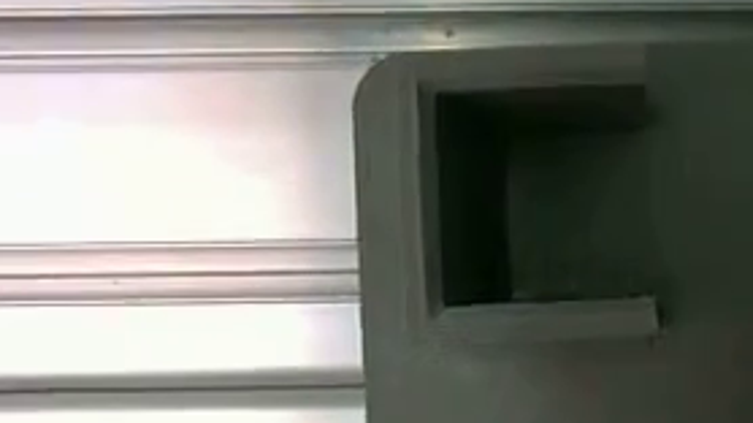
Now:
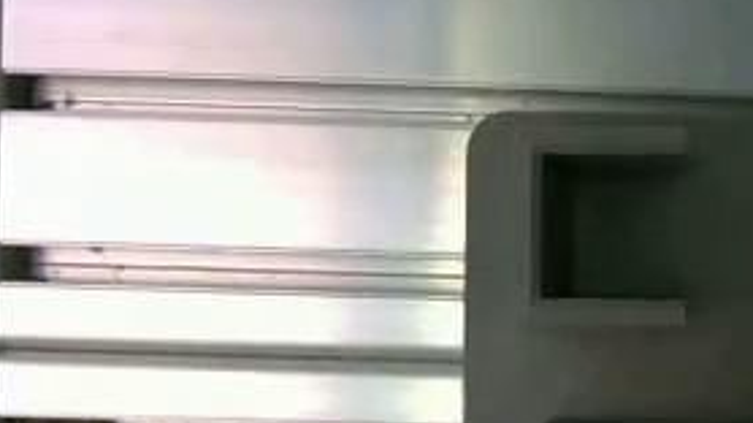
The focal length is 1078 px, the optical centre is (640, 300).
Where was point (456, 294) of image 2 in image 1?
[354, 295]
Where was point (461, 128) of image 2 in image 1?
[351, 71]
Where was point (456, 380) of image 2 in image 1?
[359, 413]
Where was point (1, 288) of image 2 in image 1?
out of view
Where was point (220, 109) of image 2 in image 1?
[33, 63]
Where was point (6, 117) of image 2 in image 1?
out of view
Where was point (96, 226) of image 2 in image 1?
out of view
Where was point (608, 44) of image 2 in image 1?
out of view
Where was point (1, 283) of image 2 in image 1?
out of view
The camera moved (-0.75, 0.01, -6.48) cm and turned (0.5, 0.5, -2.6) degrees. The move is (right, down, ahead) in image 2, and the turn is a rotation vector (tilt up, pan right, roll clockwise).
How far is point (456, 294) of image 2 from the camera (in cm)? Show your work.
Match in image 1: (354, 295)
Lens distortion: small
With the camera's turn undone = (354, 295) rotated by (-0.5, -0.5, 2.6) degrees = (344, 291)
Parallax in x = 344 - 456 = -112 px
Pixels from centre = 344 - 640 = -296 px
Depth = (focal length * move right - pixels from centre * move ahead) / parallax = (1078 * (-0.75) - (-296) * (-6.48)) / (-112) = (-808.5 - 1918.08) / (-112) = -2726.58 / (-112) = 24.3 cm
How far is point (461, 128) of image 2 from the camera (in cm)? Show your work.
Match in image 1: (351, 71)
Lens distortion: small
With the camera's turn undone = (351, 71) rotated by (-0.5, -0.5, 2.6) degrees = (352, 67)
Parallax in x = 352 - 461 = -109 px
Pixels from centre = 352 - 640 = -288 px
Depth = (focal length * move right - pixels from centre * move ahead) / parallax = (1078 * (-0.75) - (-288) * (-6.48)) / (-109) = (-808.5 - 1866.24) / (-109) = -2674.74 / (-109) = 24.5 cm
